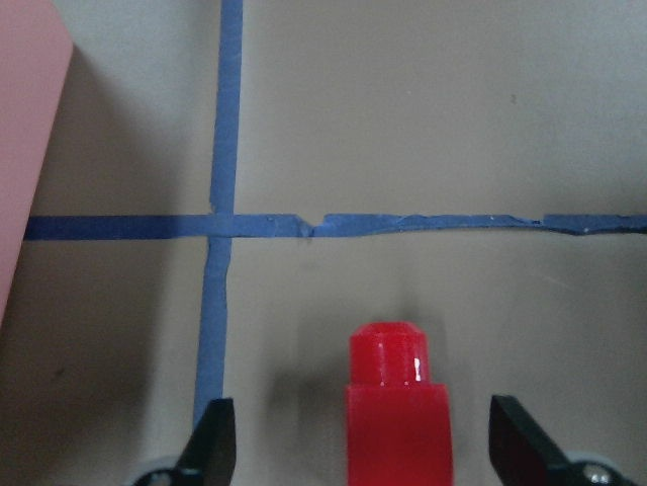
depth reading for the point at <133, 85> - 21 cm.
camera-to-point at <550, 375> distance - 18 cm.
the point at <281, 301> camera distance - 18 cm.
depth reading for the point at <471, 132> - 20 cm.
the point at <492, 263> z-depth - 19 cm.
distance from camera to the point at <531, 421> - 13 cm.
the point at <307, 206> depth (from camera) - 19 cm.
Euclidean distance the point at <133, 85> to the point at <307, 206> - 10 cm.
